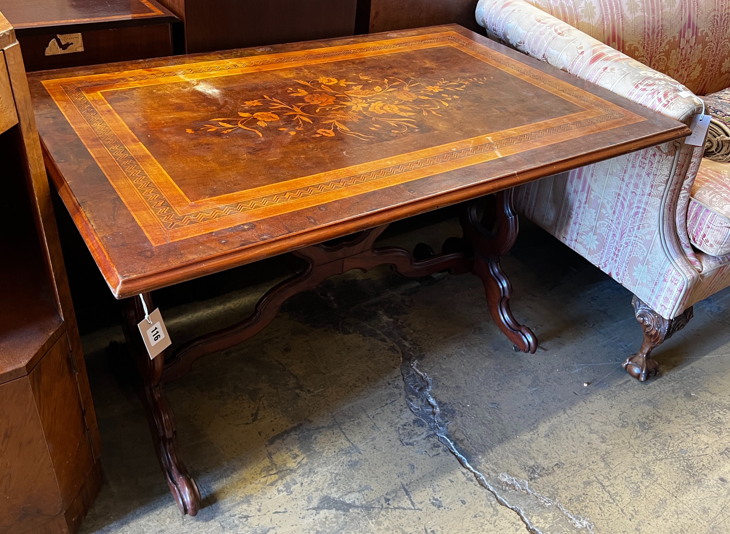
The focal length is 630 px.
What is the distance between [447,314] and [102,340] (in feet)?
3.55

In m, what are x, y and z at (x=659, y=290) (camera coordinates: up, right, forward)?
(-0.07, 0.84, 1.81)

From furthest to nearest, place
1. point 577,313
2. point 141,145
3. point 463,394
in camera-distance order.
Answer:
point 577,313
point 463,394
point 141,145

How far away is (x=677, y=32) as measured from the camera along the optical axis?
2.35m

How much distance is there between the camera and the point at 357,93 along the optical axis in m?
1.54

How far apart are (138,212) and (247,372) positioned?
2.88 feet

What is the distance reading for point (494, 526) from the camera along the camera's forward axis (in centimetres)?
148

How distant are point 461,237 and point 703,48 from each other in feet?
3.92

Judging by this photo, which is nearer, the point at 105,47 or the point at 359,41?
the point at 105,47

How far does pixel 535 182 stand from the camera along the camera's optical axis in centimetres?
207

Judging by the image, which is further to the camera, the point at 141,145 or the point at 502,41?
the point at 502,41

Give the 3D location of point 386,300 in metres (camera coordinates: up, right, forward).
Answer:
(-0.11, 0.07, 2.16)

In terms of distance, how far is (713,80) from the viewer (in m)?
2.55

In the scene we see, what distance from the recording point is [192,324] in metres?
1.96

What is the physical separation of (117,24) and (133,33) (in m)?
0.05

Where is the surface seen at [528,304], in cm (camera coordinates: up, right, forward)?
(-13, 57, 221)

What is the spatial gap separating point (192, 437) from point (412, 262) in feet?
2.64

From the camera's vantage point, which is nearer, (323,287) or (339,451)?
(339,451)

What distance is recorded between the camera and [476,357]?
1.96m

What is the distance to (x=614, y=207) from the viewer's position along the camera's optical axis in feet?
6.09

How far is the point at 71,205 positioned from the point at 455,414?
1144mm

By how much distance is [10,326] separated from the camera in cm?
117

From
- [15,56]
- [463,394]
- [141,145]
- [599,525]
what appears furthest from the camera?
[463,394]
